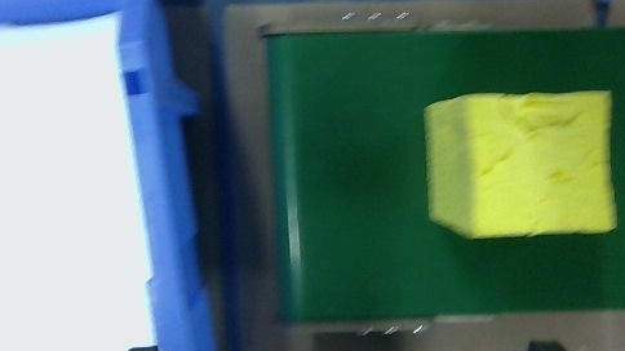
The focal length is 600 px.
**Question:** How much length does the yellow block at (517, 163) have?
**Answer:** 3 inches

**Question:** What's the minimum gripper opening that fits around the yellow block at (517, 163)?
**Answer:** 2 inches

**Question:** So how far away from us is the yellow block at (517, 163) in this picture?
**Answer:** 10 inches

